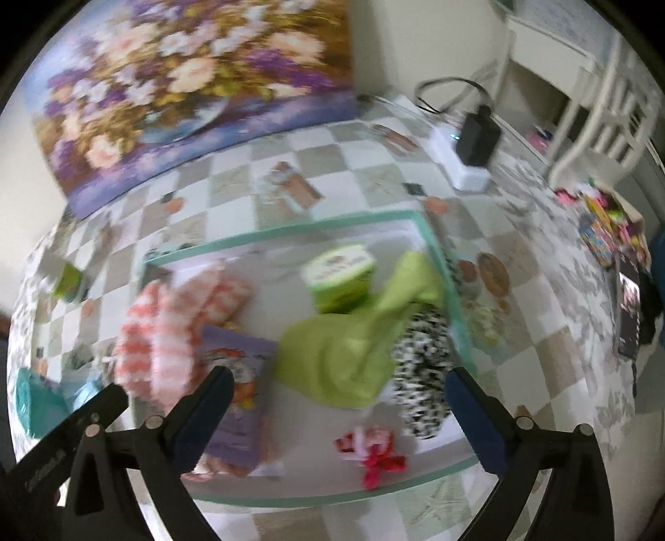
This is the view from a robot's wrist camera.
> Does the pink striped cloth near (175, 329) fall at a range of less than 10 in from the camera?
Yes
> The power strip near (469, 179) or the point at (432, 450), which one's closer?
The point at (432, 450)
> Report the depth value at the point at (138, 337). Answer in inches.
7 in
